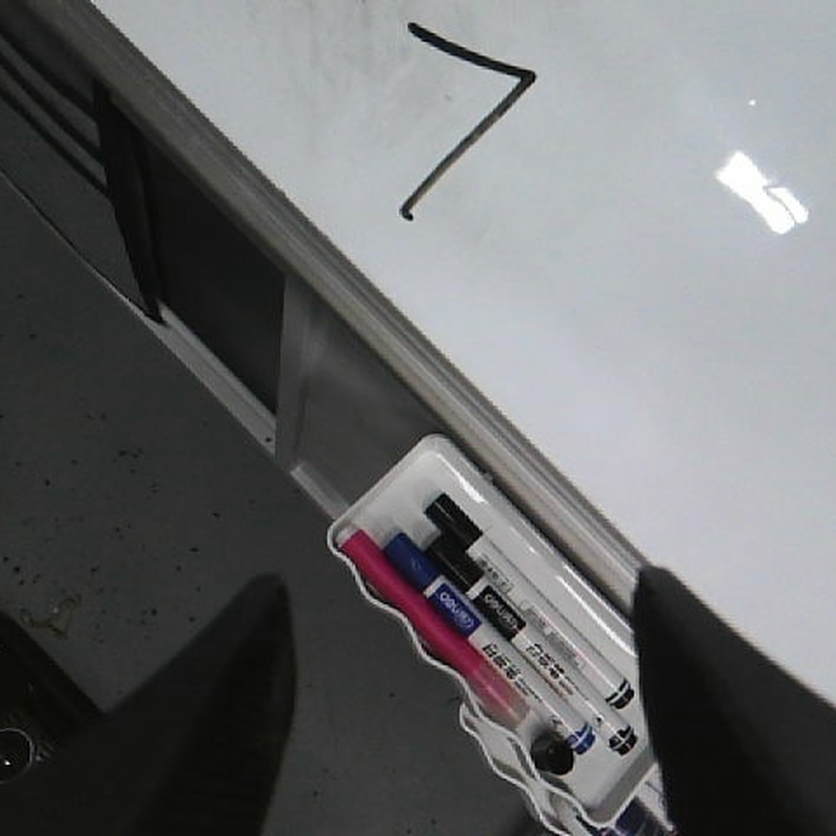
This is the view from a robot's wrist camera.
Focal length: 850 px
How far must I push the gripper forward so the fingertips line up with the marker near (417, 566)? (in millimetres) 280 mm.
How far should the hand move laterally to line up with the marker near (417, 566)? (in millimetres) Left by 25 mm.
